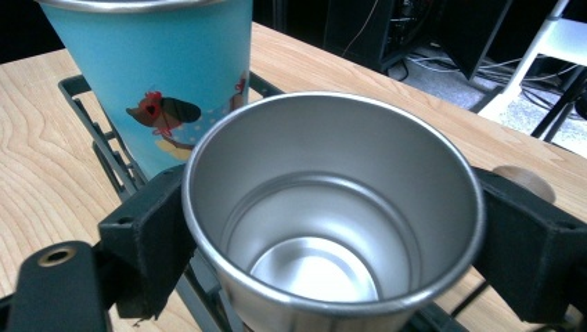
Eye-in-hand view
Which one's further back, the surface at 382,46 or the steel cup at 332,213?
surface at 382,46
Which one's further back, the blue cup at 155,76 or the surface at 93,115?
surface at 93,115
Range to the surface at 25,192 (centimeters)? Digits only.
23.8
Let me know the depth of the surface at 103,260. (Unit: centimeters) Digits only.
6.2
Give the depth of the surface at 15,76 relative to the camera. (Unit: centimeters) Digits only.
36.7
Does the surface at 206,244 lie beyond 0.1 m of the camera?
Nope.
